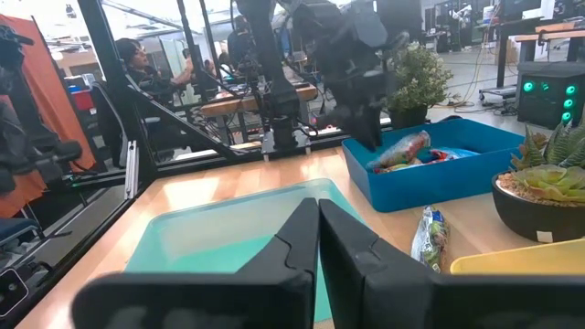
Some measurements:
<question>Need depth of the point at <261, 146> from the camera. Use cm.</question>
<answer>78.6cm</answer>
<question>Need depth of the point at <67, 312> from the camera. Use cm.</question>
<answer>35.4cm</answer>
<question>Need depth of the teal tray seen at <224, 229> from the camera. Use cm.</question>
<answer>43.4cm</answer>
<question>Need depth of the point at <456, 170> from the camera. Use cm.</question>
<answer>42.9cm</answer>
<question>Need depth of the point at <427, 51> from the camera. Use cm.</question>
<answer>63.1cm</answer>
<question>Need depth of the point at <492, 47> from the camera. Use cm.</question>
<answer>354.1cm</answer>
